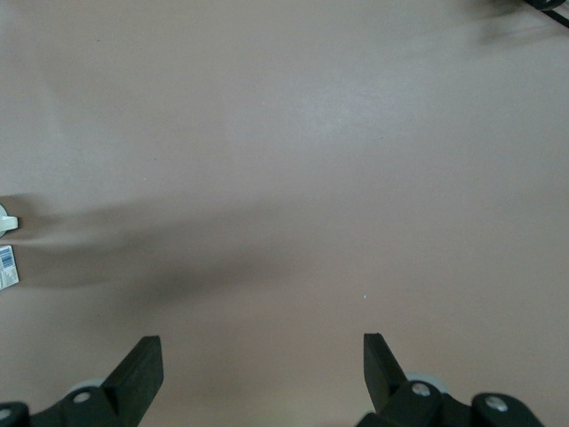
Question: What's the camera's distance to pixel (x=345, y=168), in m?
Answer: The depth is 0.583 m.

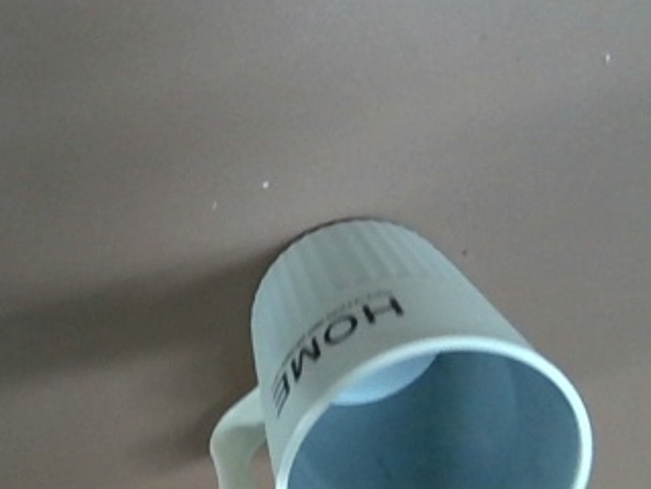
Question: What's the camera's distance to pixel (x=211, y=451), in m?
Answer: The depth is 0.302 m.

